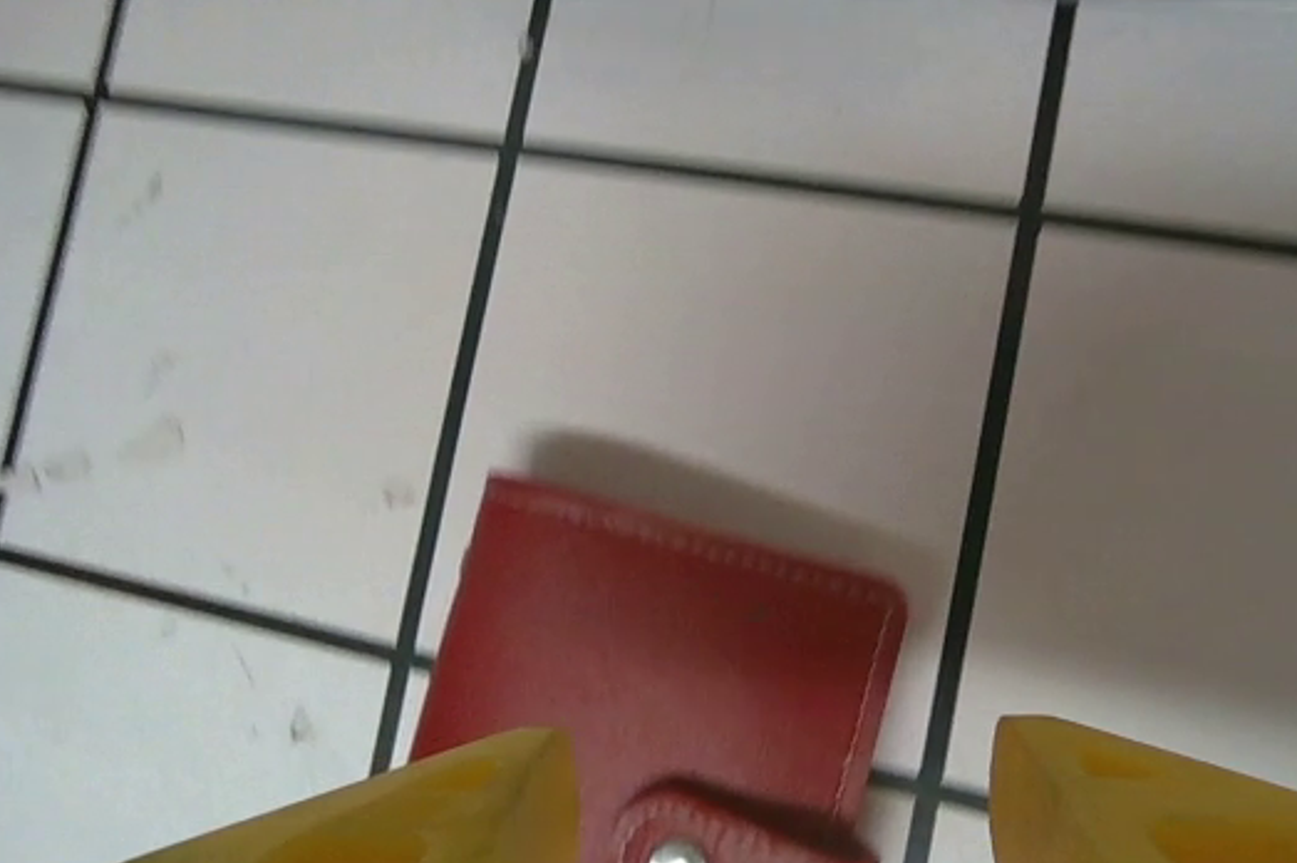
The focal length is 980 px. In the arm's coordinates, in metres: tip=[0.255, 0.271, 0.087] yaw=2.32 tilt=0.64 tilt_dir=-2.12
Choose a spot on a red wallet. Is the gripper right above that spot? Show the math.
Red wallet: pixel (712, 670)
Going straight down, the gripper lands at: (857, 689)
Offset right in the image ≈ -0.023 m
Offset up in the image ≈ 0.003 m
Image right, in the arm's axes = (cos(yaw), sin(yaw)) = (cos(2.32), sin(2.32)) = (-0.681, 0.732)
Image up, in the arm's axes = (-sin(yaw), cos(yaw)) = (-0.732, -0.681)
Move = offset right × image right + offset up × image up = -0.023 × (-0.681, 0.732) + 0.003 × (-0.732, -0.681) = (0.013, -0.019) m
New position = tip + move = (0.255, 0.271) + (0.013, -0.019) = (0.268, 0.252) m
Distance to move = √(0.013² + (-0.019)²) = 0.023 m
Lined up (within 0.02 m)? 0.023 ≥ 0.02, so no
